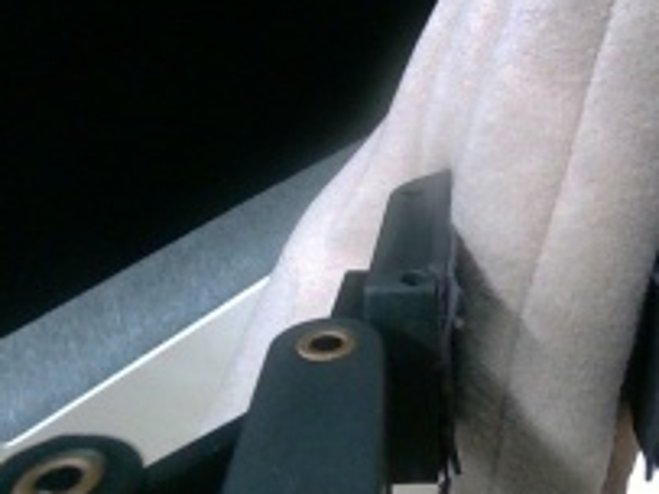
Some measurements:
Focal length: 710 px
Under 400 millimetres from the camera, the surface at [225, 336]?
Yes.

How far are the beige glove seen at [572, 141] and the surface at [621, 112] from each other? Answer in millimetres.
6

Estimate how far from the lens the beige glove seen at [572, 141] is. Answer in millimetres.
77

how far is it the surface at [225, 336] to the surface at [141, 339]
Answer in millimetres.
1240

